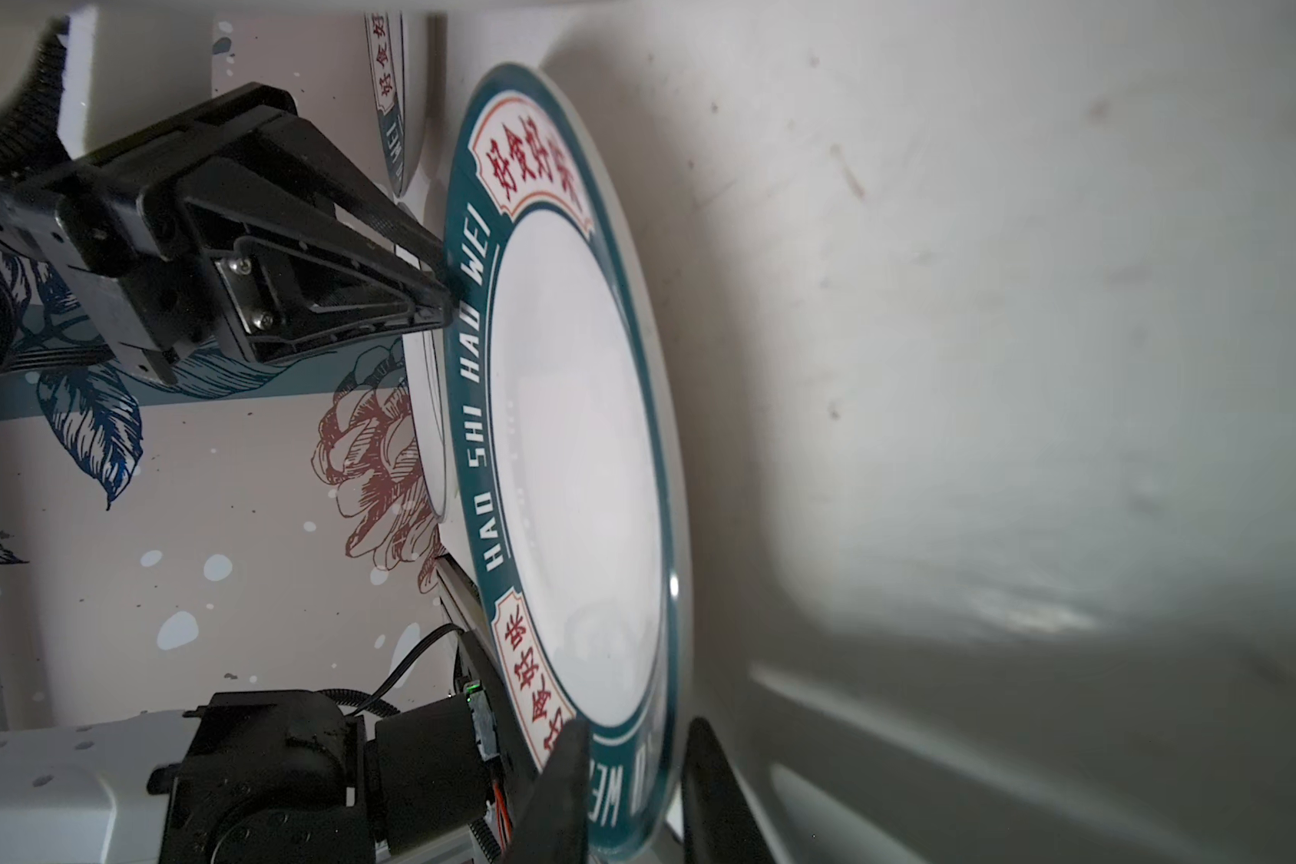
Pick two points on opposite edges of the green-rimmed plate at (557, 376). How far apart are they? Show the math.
True size ≈ 15.0 cm
Edge pixels: (492, 71), (643, 844)
Size in pixels = sqrt((643 - 492)^2 + (844 - 71)^2) = 788 px
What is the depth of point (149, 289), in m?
0.162
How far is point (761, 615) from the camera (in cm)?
8.4
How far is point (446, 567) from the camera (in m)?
0.546
